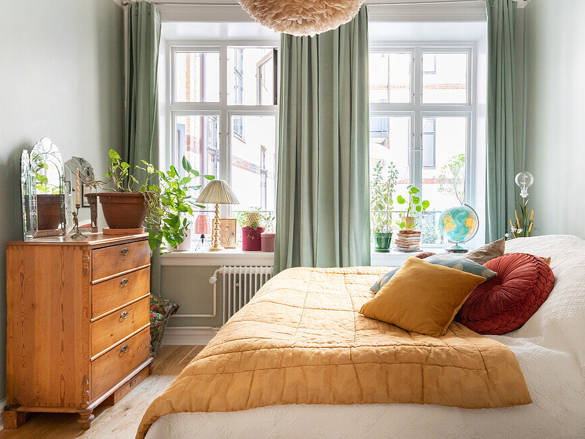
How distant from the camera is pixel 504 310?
154 cm

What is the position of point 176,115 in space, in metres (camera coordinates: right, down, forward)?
(-1.01, -0.91, 3.94)

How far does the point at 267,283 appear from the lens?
2.37 metres

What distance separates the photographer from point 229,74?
154 inches

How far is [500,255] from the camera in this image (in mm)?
1958

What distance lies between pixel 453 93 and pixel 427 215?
108 centimetres

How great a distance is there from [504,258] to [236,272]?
83.7 inches

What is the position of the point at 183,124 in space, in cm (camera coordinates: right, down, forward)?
(-94, -83, 394)

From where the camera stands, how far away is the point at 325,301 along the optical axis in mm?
1947

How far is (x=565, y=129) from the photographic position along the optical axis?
2705 millimetres

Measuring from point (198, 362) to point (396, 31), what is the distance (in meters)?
3.17

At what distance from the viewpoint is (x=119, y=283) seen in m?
2.49

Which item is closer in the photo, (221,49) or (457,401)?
(457,401)

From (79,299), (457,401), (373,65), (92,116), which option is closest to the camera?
(457,401)

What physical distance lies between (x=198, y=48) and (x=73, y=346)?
2729 millimetres

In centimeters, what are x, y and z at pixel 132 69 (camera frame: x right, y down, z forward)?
(-124, -117, 355)

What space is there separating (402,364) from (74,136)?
2641 millimetres

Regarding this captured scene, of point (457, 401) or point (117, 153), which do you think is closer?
point (457, 401)

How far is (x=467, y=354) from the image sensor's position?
1.26 m

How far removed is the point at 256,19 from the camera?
1957 mm

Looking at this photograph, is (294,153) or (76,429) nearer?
(76,429)

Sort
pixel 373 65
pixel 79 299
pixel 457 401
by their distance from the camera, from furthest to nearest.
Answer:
1. pixel 373 65
2. pixel 79 299
3. pixel 457 401

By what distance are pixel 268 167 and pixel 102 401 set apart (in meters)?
2.19
